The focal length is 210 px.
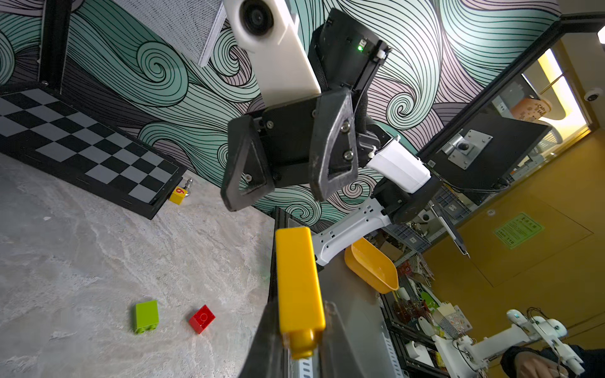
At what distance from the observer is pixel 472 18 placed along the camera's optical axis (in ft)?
1.809

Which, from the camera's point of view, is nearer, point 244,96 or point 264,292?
point 264,292

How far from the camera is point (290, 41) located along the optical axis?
0.158 meters

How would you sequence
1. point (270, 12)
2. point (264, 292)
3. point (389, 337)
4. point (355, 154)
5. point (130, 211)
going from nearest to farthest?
point (270, 12) < point (355, 154) < point (130, 211) < point (264, 292) < point (389, 337)

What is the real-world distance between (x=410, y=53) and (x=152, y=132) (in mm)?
796

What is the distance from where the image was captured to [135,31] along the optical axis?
1.771 ft

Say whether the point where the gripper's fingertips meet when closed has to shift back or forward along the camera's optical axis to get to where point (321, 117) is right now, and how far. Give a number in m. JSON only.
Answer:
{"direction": "forward", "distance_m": 0.059}

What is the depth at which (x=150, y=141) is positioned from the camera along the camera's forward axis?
682 millimetres

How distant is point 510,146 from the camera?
0.568 m

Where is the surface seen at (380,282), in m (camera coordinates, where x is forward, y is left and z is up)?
(0.822, -0.319, -0.326)

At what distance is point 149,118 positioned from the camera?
64.8 centimetres

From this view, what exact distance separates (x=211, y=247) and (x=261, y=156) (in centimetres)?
42.0

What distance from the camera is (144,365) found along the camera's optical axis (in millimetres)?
325

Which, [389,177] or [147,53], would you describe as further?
[147,53]

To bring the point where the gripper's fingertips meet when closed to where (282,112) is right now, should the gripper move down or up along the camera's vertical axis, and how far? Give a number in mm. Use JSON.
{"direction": "up", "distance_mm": 117}

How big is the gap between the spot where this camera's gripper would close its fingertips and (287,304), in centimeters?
1.5

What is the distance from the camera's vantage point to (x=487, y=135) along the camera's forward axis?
646 mm

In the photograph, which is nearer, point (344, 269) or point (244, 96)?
point (244, 96)

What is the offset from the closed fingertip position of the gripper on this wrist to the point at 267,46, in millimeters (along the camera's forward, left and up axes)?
(65, 24, 154)

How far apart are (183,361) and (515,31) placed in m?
1.042

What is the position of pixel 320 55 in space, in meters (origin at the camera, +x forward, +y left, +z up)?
(0.235, -0.024, 0.142)

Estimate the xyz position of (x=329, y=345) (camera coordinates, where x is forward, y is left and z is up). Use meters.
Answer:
(0.070, -0.010, -0.047)

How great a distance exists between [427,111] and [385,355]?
726 mm

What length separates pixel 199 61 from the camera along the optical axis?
1.639ft

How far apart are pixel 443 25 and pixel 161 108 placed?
0.817m

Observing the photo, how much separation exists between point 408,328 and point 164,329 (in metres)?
0.836

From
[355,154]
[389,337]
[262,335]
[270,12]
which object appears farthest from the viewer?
[389,337]
